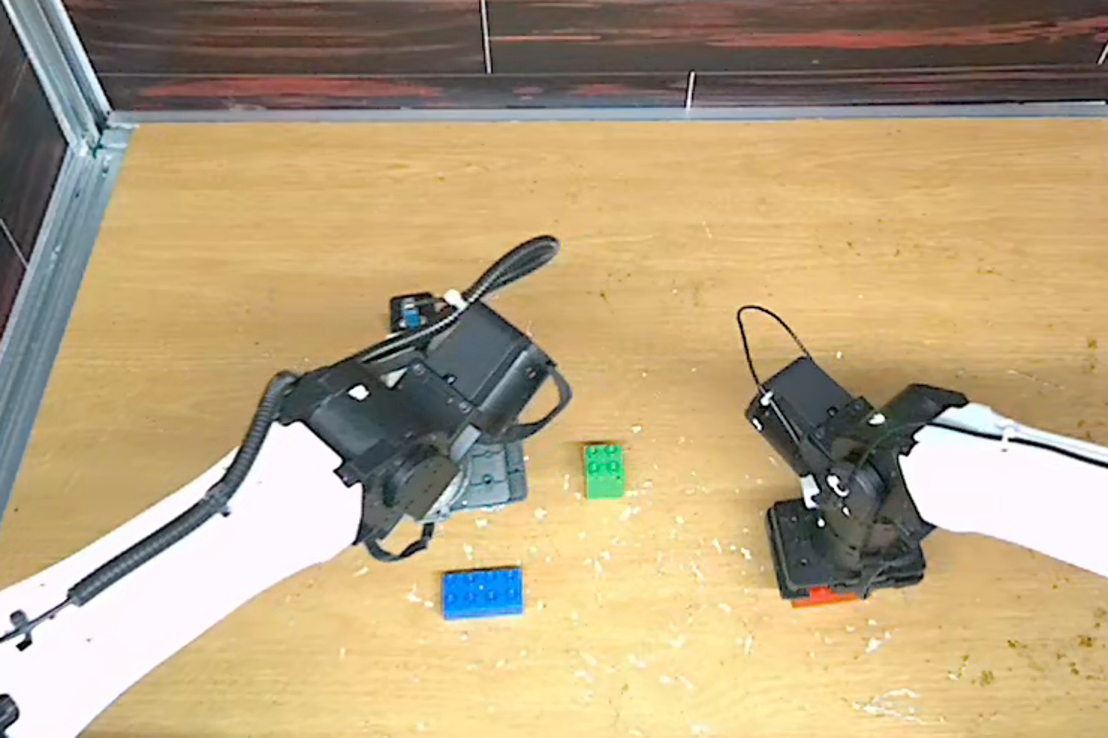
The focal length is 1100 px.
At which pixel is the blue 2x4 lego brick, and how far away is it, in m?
(490, 593), 0.869 m
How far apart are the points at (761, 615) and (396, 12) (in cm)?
67.4
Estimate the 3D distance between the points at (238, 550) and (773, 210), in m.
0.762
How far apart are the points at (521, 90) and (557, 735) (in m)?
0.679
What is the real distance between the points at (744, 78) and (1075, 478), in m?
0.733
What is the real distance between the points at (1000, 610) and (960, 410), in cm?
33.4
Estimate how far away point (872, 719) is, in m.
0.834
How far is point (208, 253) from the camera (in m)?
1.117
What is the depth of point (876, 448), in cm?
64.9
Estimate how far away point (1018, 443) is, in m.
0.594
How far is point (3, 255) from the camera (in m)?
1.100
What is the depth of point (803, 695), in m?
0.844
